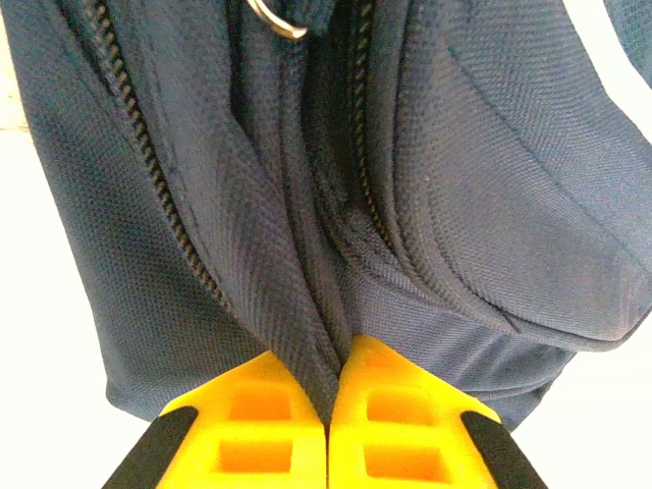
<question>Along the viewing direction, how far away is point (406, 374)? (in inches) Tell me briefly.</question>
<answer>From the lens, point (406, 374) is about 3 inches away.</answer>
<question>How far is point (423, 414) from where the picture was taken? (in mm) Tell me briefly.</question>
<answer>Seen from the camera, point (423, 414) lies at a depth of 65 millimetres.</answer>
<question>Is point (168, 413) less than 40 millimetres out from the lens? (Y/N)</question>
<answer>N</answer>
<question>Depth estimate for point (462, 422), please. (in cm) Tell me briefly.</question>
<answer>The camera is separated from point (462, 422) by 6 centimetres.</answer>
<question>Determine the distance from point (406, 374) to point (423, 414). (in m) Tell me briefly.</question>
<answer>The distance separating point (406, 374) and point (423, 414) is roughly 0.01 metres.</answer>
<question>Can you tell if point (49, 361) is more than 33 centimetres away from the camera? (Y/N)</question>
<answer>N</answer>
